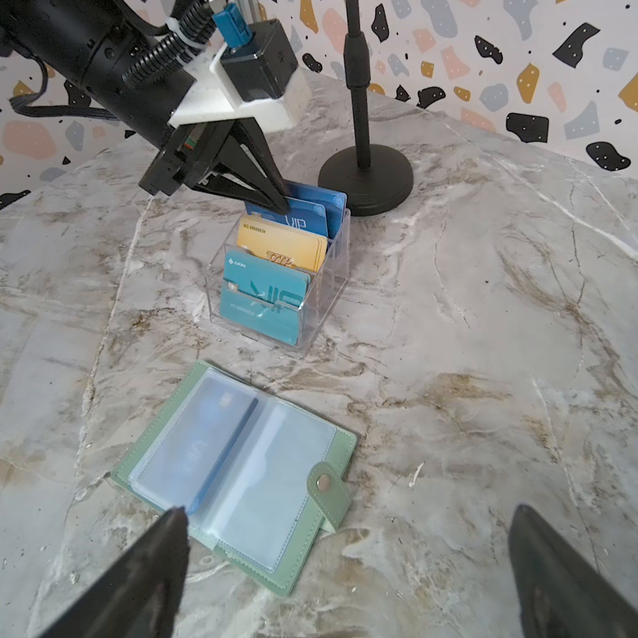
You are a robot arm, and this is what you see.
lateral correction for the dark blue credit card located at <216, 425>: 9.9 cm left.
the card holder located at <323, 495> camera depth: 24.4 cm.
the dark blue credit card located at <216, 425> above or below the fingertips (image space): Above.
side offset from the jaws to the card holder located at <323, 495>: 1.4 cm left.
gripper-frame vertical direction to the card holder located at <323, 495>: Down.
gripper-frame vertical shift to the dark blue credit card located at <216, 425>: 12.4 cm down.
